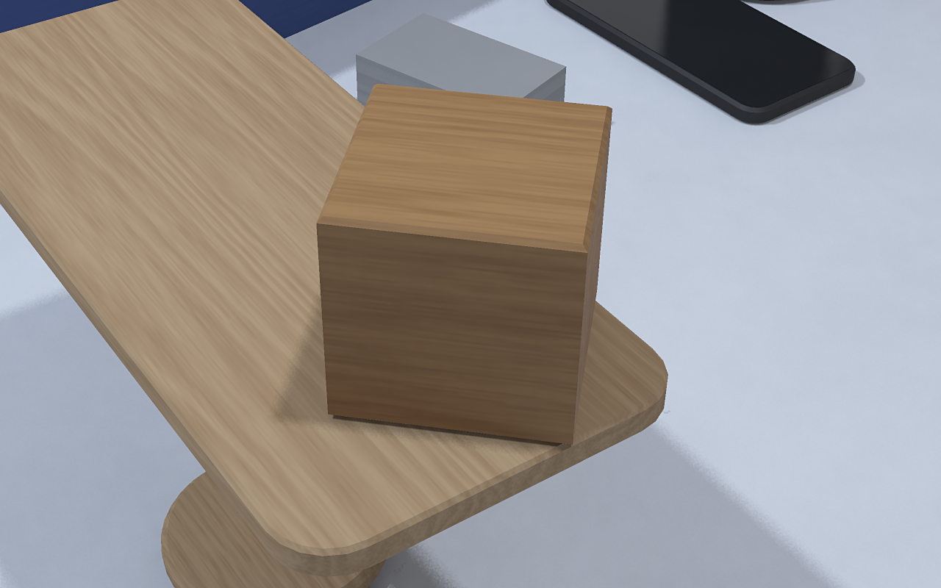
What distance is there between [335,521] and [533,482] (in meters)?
0.043

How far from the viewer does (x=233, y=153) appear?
1.298 feet

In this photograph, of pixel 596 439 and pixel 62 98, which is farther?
pixel 62 98

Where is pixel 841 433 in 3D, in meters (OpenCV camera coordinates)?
(0.123, 0.046, 0.500)

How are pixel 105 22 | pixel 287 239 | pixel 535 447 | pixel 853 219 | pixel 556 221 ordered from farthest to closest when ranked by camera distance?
pixel 853 219, pixel 105 22, pixel 287 239, pixel 535 447, pixel 556 221

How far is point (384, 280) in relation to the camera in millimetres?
292

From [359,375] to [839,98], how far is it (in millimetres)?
416

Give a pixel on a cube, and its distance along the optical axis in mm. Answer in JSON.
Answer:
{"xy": [464, 262], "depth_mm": 286}

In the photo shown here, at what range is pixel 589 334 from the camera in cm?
33.3

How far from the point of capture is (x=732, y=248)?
579 millimetres

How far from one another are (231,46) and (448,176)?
164 millimetres

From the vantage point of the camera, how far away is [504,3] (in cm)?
73.1

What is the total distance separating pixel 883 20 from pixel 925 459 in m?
0.301

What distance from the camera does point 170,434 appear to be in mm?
495

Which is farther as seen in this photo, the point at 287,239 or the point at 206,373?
the point at 287,239

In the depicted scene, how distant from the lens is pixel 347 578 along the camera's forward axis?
0.438m

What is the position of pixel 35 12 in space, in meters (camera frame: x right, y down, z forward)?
(-0.172, -0.111, 0.597)

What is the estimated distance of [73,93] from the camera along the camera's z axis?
418 mm
